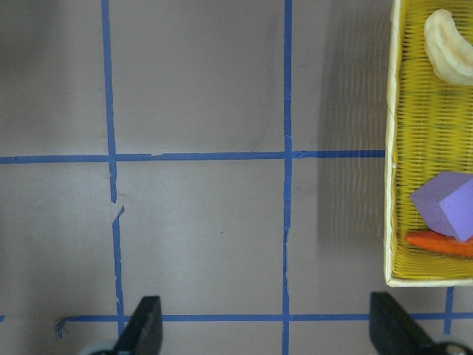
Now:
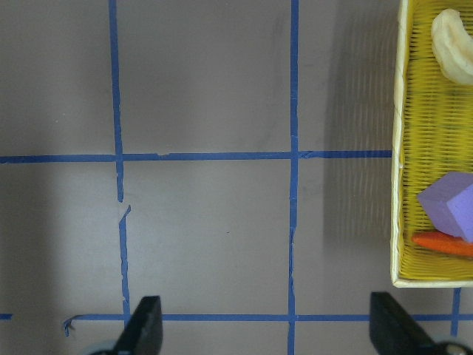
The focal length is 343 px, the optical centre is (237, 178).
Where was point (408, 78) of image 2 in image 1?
[401, 78]
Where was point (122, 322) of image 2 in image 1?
[115, 323]
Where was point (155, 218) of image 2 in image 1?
[149, 219]
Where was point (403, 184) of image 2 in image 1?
[396, 184]
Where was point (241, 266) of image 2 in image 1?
[235, 266]
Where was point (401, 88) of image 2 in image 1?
[394, 88]
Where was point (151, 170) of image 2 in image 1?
[144, 170]
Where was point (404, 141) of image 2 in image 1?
[397, 141]
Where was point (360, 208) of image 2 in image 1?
[353, 208]
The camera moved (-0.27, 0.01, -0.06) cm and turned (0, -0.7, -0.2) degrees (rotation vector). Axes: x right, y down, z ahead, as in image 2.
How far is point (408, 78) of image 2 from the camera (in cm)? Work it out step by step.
In image 1: (401, 78)
Lens distortion: small
Without the rotation = (401, 78) rotated by (0, 0.7, 0.2) degrees = (407, 78)
Disparity in x = 407 - 408 = -1 px, too small to triangulate
Depth ~ 44.8 cm
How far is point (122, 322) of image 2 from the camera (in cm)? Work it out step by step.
In image 1: (115, 323)
Lens distortion: small
Without the rotation = (115, 323) rotated by (0, 0.7, 0.2) degrees = (119, 322)
Disparity in x = 119 - 122 = -3 px, too small to triangulate
Depth ~ 51.3 cm
